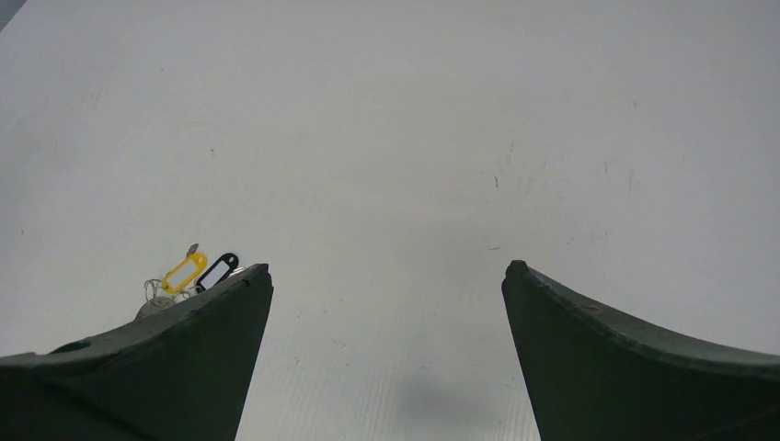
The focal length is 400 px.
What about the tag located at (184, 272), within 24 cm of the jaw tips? no
